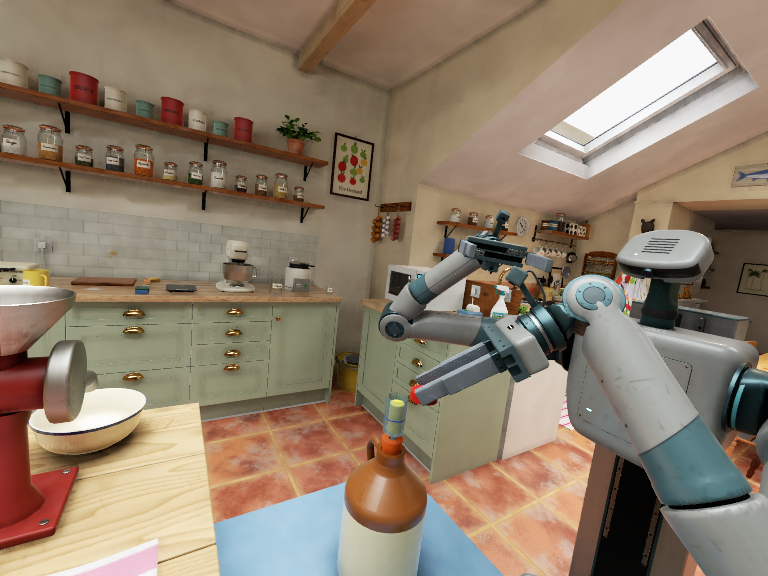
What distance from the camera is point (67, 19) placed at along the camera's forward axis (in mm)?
2010

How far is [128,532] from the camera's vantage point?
18.68 inches

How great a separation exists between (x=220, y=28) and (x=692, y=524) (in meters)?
3.315

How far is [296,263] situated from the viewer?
2.578 metres

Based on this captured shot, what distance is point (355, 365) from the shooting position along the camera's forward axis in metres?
2.950

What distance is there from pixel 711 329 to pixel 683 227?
3.641m

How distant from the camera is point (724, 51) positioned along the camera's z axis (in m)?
2.121

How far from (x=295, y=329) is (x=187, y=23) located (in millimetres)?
2262

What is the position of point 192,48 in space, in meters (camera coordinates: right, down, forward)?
(-1.349, -1.687, 2.346)

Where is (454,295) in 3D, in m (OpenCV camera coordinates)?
(0.518, 0.055, 2.445)

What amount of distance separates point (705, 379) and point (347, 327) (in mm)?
2925

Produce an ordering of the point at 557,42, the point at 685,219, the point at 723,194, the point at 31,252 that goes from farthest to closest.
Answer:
1. the point at 685,219
2. the point at 723,194
3. the point at 31,252
4. the point at 557,42

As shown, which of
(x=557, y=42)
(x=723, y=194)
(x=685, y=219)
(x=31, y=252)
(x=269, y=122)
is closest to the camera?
(x=557, y=42)

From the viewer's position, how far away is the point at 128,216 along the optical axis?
2.316m

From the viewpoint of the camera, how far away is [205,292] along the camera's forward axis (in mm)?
2201

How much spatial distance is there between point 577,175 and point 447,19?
176.9cm

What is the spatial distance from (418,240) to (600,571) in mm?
2317

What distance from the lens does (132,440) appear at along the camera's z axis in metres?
0.670

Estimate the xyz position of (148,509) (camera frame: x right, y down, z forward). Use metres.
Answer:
(-0.364, 0.343, 0.516)

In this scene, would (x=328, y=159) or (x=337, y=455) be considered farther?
(x=328, y=159)

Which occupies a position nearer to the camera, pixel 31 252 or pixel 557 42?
pixel 557 42

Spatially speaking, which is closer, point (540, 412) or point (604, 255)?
point (540, 412)

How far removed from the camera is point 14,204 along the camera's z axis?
2022 mm
